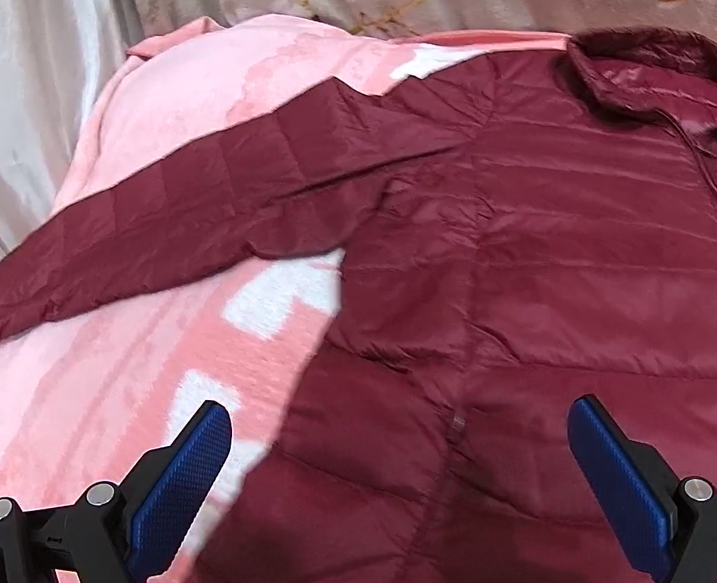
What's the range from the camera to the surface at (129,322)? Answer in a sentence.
The distance between the lens and the surface at (129,322) is 26.3cm.
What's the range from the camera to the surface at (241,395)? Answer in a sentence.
The distance between the lens and the surface at (241,395) is 20.7cm.
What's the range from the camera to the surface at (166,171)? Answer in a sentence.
The distance between the lens and the surface at (166,171) is 35.0cm.
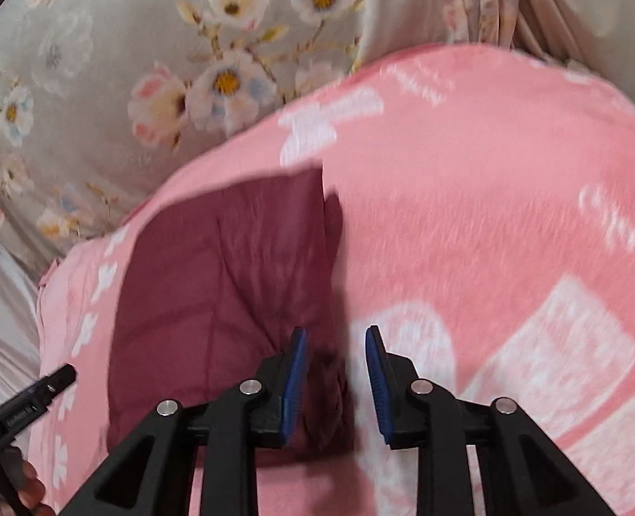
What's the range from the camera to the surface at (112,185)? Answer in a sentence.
The distance between the lens and the surface at (112,185) is 60.9cm.
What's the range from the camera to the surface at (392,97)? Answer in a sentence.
The distance between the lens and the surface at (392,97) is 45.4cm.
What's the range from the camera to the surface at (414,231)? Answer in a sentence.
The distance between the lens and the surface at (414,231) is 22.9cm.
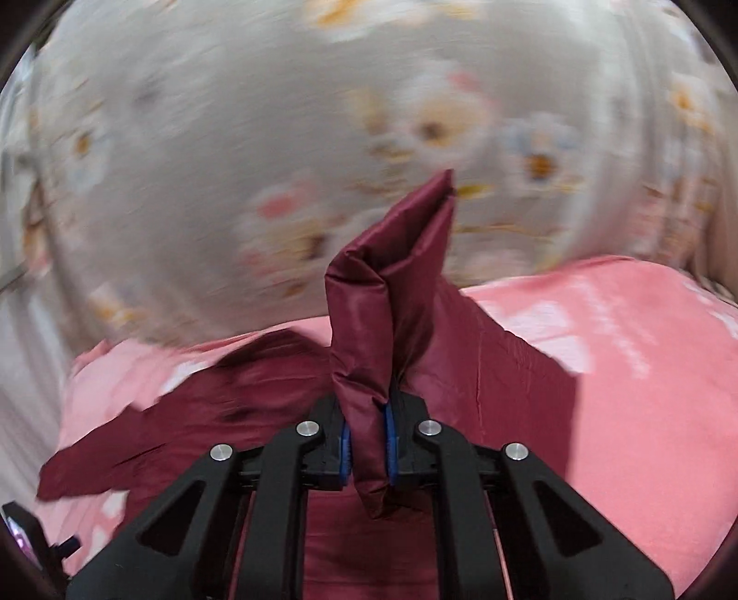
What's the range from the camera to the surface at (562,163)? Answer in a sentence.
The distance between the lens and the surface at (562,163) is 37.3cm.
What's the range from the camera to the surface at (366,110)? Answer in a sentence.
The distance between the lens and the surface at (366,110) is 33.5cm.
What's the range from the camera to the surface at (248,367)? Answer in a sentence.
The distance between the lens and the surface at (248,367) is 44.0cm.
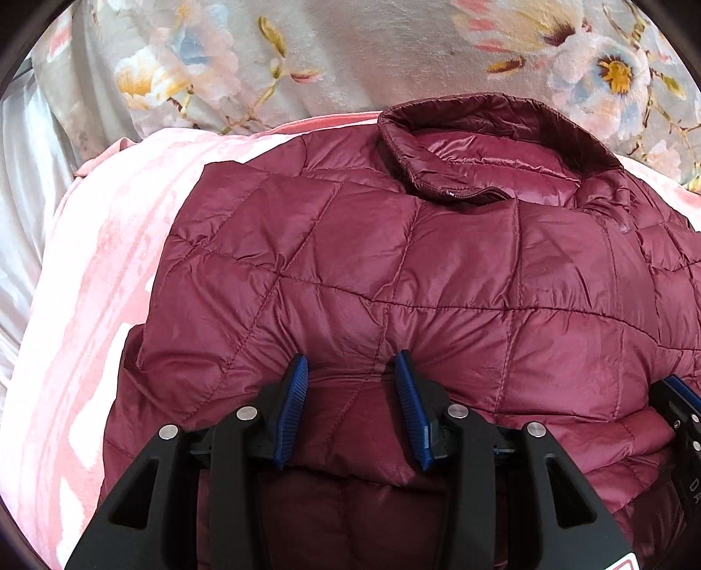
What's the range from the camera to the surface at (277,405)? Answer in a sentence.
The distance between the lens and the surface at (277,405) is 7.8cm.
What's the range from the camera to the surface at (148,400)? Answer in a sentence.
The distance between the lens and the surface at (148,400) is 9.8cm.
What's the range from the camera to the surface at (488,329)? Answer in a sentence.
The distance between the lens and the surface at (488,329) is 10.6cm.
